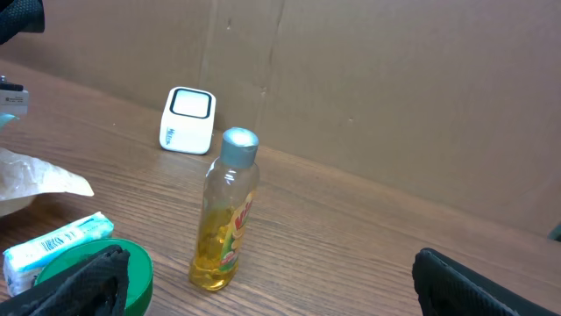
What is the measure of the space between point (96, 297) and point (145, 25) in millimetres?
672

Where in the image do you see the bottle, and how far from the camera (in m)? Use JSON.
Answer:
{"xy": [226, 211], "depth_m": 0.245}

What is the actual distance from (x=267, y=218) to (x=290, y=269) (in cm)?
9.3

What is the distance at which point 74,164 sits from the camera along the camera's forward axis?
0.412 metres

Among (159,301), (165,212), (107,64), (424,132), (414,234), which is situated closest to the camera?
(159,301)

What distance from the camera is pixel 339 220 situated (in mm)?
456

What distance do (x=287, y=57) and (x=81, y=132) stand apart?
1.333ft

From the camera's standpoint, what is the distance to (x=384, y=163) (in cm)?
61.1

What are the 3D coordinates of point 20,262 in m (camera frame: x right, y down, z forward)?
(-0.192, 0.079, 0.211)

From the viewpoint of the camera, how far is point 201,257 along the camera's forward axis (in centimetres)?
27.0

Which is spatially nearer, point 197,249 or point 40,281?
point 40,281

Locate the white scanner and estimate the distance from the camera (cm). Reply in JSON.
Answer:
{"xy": [187, 120], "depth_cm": 50.6}

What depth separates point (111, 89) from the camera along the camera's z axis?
2.282 feet

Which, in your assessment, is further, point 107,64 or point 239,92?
point 107,64

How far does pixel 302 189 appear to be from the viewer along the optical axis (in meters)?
0.517

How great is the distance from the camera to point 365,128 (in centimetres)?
59.2

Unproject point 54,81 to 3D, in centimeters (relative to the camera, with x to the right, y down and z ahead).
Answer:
(-53.7, -18.1, 67.7)

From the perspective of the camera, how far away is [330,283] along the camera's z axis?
1.101 ft

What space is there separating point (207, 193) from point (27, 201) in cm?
16.9
